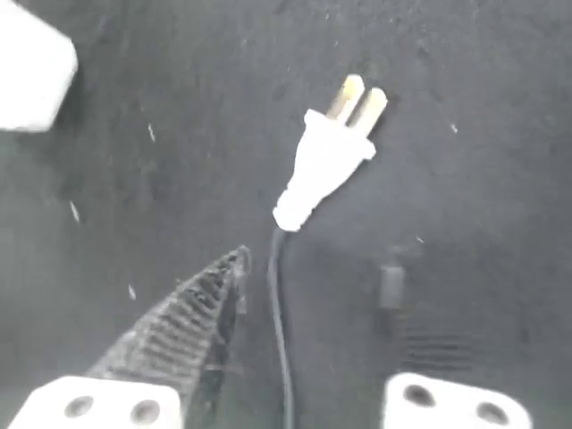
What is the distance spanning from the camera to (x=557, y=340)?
150mm

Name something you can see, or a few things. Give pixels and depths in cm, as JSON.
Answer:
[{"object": "white two-prong plug", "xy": [326, 164], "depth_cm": 13.7}]

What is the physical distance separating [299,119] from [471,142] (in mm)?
59

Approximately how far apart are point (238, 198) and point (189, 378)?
76mm

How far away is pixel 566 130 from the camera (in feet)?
0.452

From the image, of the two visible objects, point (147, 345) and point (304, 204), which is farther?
point (304, 204)

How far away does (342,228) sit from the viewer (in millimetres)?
147

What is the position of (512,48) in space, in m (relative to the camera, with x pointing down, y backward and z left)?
(-0.052, -0.134, -0.076)

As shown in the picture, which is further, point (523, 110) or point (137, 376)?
point (523, 110)

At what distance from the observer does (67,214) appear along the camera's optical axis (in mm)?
150

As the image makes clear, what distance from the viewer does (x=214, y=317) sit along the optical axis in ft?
0.318

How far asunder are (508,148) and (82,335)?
6.75 inches

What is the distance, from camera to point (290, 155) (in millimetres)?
143

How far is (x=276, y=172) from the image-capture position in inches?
5.68

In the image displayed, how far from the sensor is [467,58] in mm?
135

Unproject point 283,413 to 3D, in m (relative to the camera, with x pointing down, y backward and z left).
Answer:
(0.081, -0.161, -0.001)

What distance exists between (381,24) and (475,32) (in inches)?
1.21
